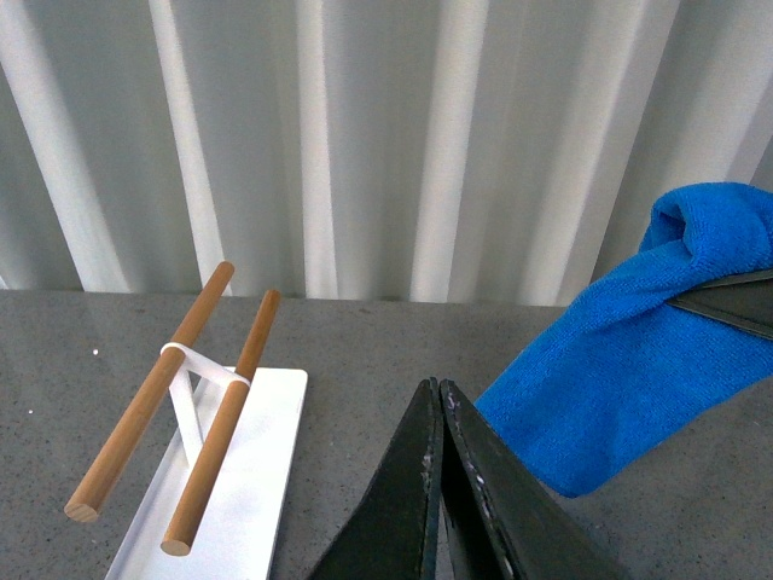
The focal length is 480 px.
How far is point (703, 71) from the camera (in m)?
0.52
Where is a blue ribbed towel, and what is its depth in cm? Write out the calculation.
Pixel: (629, 365)
Opposite edges: (595, 282), (725, 399)
Span in the image = √((725 − 595)² + (399 − 282)²) = 175 px
Actual span ≈ 7.9 cm
Distance from the camera = focal length × actual span / span in the image = 480 × 7.9 / 175 = 21.7 cm
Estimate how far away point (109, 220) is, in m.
0.58
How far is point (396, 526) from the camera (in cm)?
6.1
